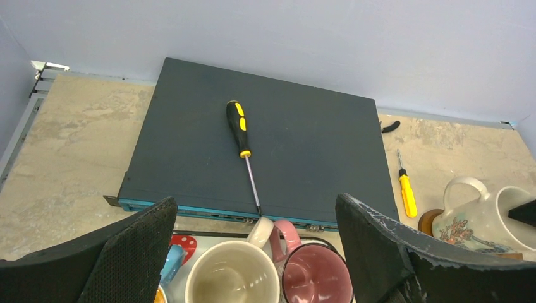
Would turning the camera right reduce the error in centring the cream painted mug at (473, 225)? -> yes
Sweeping your eyes across from the right edge, would the cream painted mug be seen before or after the midpoint? -> before
